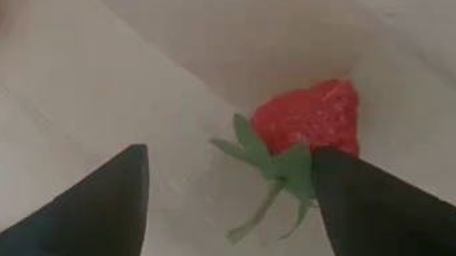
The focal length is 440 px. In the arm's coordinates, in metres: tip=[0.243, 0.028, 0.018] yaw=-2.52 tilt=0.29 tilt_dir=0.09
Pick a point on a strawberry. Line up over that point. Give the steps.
Strawberry: pixel (305, 121)
Going straight down, the gripper lands at: (254, 140)
Gap right in the picture ≈ 0.014 m
Gap up in the picture ≈ 0.009 m
Picture right, in the arm's axes = (cos(yaw), sin(yaw)) = (cos(-2.52), sin(-2.52)) = (-0.813, -0.582)
Picture up, in the arm's axes = (-sin(yaw), cos(yaw)) = (0.582, -0.813)
Move = gap right × picture right + gap up × picture up = 0.014 × (-0.813, -0.582) + 0.009 × (0.582, -0.813) = (-0.006, -0.015) m
New position = tip + move = (0.243, 0.028) + (-0.006, -0.015) = (0.237, 0.013) m
Length of the move = √((-0.006)² + (-0.015)²) = 0.016 m
Lined up already (within 0.02 m)? 0.016 < 0.02, so yes
